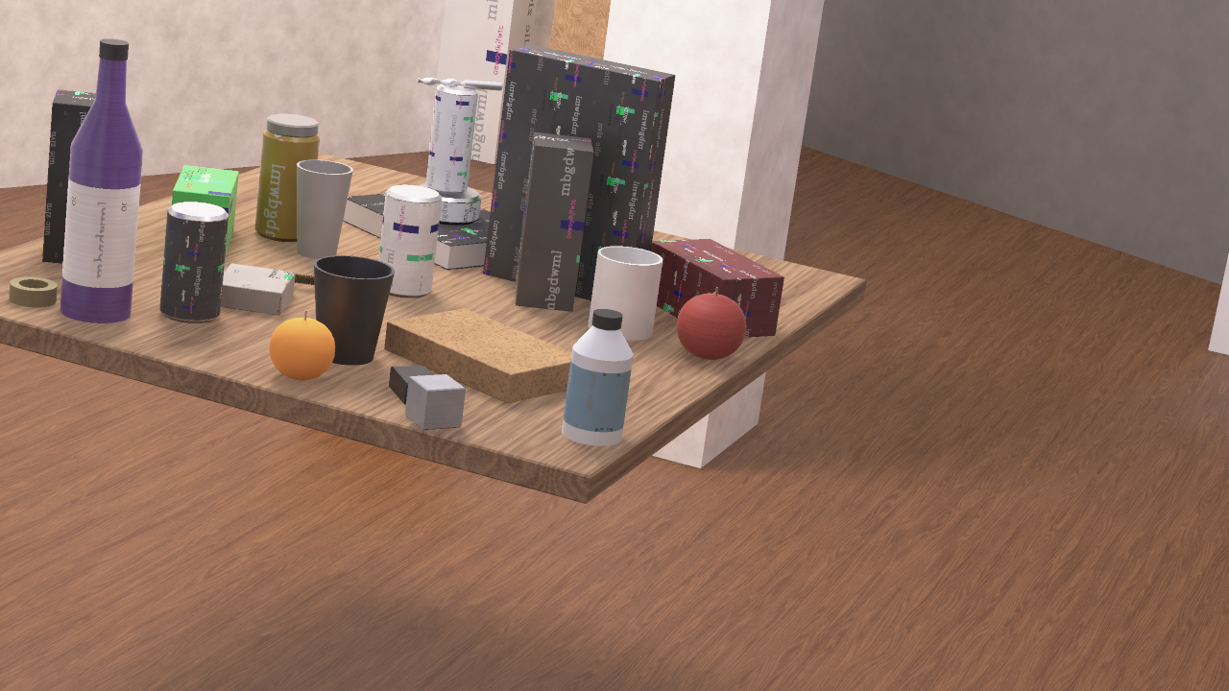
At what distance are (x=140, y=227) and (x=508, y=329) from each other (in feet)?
1.887

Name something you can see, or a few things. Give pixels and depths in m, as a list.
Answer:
- can (193, 262): 2.667 m

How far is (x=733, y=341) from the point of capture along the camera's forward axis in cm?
278.4

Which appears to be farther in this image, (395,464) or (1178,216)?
(1178,216)

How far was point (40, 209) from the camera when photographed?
5.225 metres

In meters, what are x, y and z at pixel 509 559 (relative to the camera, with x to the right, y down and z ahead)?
(-0.160, 0.326, 3.731)

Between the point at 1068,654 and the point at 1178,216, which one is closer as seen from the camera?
the point at 1068,654

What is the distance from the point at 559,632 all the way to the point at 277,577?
420 millimetres

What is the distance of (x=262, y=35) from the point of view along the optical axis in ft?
18.751

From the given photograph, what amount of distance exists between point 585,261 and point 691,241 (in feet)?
0.465

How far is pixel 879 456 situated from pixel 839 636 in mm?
839

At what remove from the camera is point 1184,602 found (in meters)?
3.928

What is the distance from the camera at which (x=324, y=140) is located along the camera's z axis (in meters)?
5.942

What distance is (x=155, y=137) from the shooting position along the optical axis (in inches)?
220.08

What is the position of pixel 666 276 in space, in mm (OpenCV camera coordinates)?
(63, -83, 2969)

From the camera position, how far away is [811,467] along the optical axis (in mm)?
4305

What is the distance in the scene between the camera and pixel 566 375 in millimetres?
2633

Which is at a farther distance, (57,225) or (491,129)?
(491,129)
